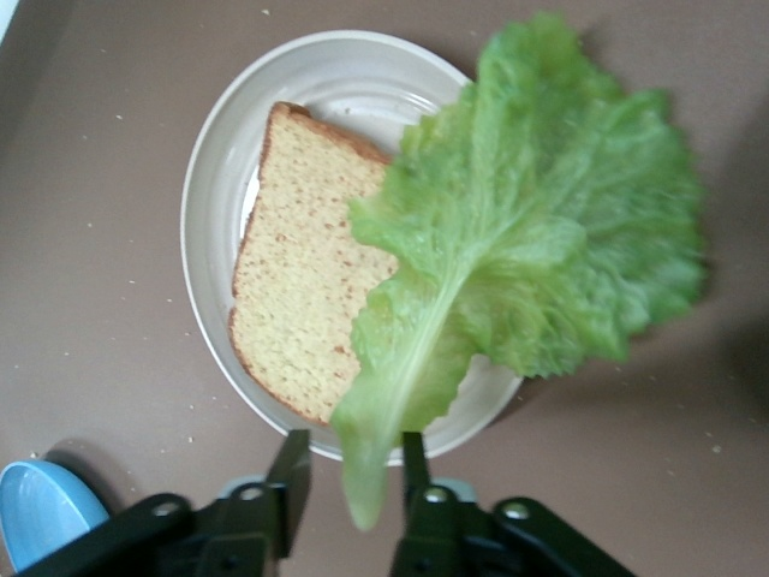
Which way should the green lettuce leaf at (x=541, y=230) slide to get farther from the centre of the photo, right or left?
right

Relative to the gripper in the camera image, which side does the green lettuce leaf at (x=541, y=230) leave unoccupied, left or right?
left

